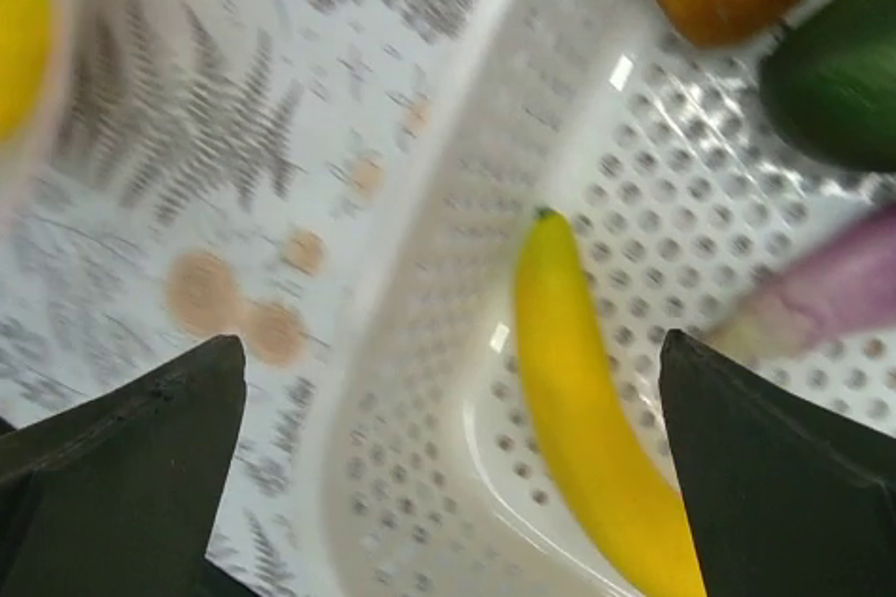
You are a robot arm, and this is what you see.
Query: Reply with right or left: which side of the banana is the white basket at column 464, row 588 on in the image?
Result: left
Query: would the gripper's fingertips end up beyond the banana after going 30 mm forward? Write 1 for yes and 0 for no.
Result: 1
